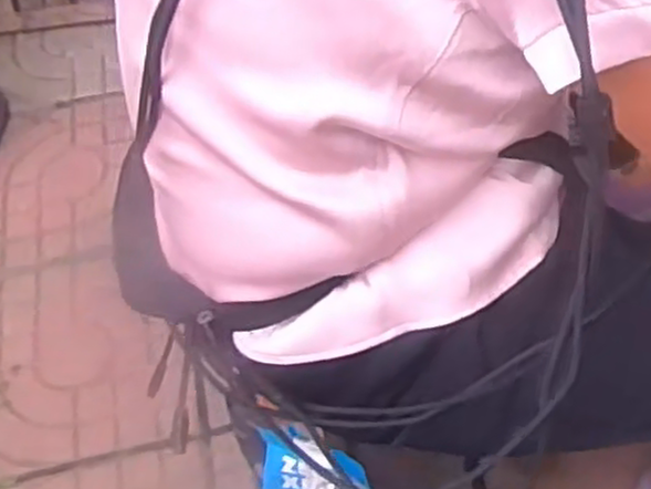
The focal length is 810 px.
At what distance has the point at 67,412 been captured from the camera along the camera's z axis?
1.059m

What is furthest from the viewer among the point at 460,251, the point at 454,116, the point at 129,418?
the point at 129,418

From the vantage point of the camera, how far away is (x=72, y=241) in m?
1.218

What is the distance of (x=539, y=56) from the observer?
42.1cm

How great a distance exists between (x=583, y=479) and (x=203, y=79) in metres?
0.651

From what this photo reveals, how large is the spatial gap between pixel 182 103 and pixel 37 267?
816 millimetres

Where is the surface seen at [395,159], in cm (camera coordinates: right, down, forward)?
(4.4, -5.2, 50.4)

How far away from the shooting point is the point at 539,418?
43.5cm

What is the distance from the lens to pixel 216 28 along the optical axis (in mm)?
432

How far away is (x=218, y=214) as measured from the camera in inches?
19.97

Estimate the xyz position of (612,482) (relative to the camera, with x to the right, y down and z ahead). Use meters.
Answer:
(0.320, 0.264, 0.857)

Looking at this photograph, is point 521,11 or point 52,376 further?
point 52,376

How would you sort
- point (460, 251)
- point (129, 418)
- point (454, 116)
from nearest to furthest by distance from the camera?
1. point (454, 116)
2. point (460, 251)
3. point (129, 418)

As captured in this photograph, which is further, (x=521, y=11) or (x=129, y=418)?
(x=129, y=418)

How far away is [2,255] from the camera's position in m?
1.228

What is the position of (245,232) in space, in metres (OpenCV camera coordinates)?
(-0.046, -0.006, 0.505)

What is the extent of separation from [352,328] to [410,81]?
0.175 m

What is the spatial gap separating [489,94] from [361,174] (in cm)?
8.8

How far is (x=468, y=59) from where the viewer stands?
0.442 metres

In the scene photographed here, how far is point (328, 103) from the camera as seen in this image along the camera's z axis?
436 millimetres

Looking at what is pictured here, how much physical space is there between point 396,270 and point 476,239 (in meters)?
0.059

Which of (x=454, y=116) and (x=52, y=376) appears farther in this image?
(x=52, y=376)

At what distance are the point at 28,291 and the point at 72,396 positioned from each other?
188 mm
